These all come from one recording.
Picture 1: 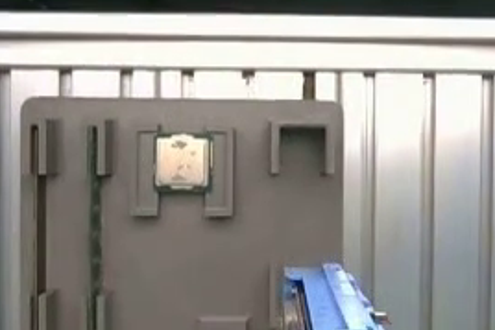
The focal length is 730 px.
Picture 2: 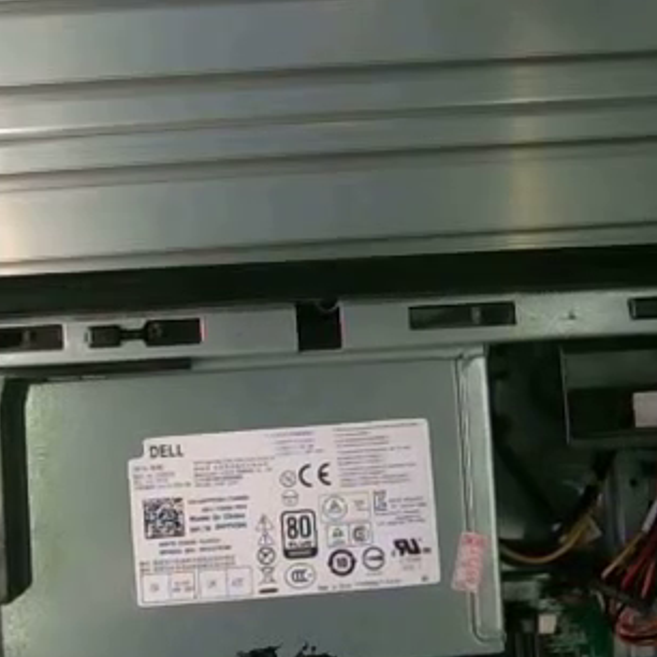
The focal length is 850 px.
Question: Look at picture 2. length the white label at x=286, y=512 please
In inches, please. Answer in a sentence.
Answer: The real-world length of the white label at x=286, y=512 comes to approximately 3.0 inches.

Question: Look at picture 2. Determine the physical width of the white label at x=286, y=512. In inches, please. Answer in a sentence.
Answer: In reality, the white label at x=286, y=512 is 1.6 inches wide.

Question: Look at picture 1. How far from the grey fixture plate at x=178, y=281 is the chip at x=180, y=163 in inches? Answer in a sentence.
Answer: The segment joining the chip at x=180, y=163 and the grey fixture plate at x=178, y=281 has a length of 3.0 inches.

